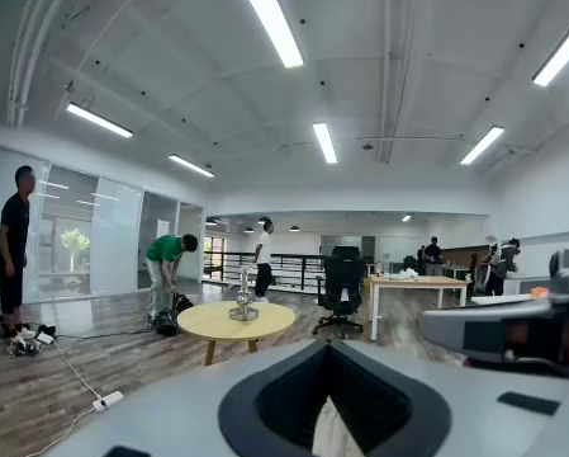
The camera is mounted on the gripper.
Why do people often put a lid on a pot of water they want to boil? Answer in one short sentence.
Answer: A lid traps heat, so the water boils sooner.
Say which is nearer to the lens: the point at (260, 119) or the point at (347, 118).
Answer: the point at (347, 118)
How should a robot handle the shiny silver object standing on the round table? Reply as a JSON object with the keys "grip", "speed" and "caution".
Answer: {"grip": "firm but gentle, around the sturdiest part", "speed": "slow", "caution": "keep it upright and avoid knocking it against the table"}
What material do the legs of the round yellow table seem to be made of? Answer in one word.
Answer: Wood
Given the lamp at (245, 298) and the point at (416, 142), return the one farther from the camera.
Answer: the point at (416, 142)
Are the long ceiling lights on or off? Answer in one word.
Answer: On
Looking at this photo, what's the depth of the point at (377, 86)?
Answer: 2.50 metres
